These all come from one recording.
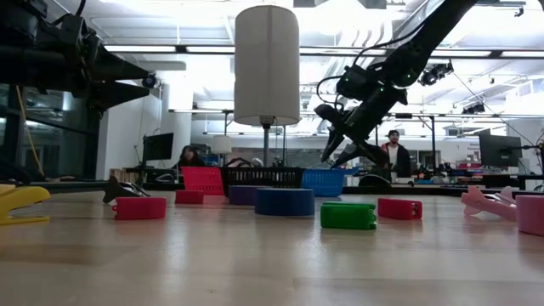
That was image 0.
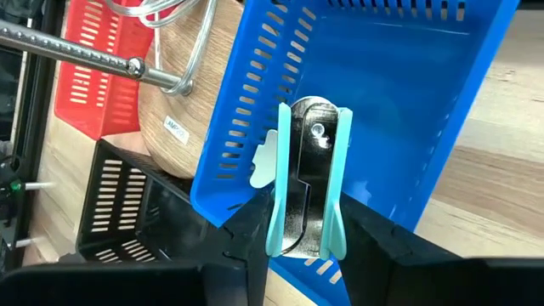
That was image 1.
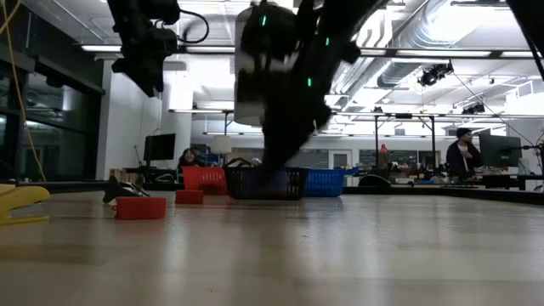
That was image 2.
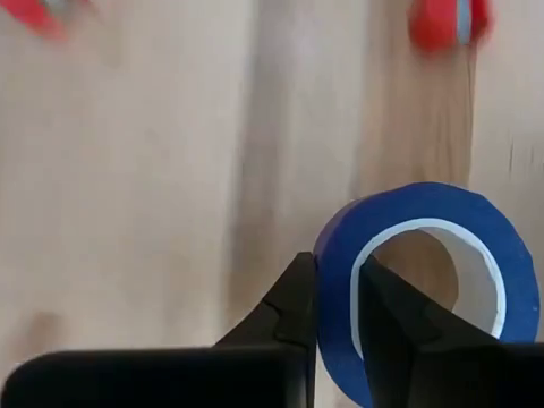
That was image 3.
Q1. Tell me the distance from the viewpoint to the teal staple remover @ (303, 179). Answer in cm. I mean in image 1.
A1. Estimated at 9.6 cm.

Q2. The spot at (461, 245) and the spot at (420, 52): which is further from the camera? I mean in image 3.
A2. The spot at (420, 52), I'd say.

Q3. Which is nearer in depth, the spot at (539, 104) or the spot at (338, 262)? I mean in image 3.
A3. The nearer one is the spot at (338, 262).

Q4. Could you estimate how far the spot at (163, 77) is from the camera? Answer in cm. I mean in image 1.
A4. Close to 18.2 cm.

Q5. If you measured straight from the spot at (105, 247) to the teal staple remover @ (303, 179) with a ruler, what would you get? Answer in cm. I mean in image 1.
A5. roughly 24.7 cm

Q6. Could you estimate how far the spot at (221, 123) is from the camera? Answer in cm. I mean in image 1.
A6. It's 15.4 cm away.

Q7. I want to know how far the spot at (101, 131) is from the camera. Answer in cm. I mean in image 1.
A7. About 23.1 cm.

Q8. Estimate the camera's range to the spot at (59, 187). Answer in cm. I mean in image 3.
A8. Approximately 14.3 cm.

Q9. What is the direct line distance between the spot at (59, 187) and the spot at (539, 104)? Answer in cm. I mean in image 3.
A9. ~18.7 cm

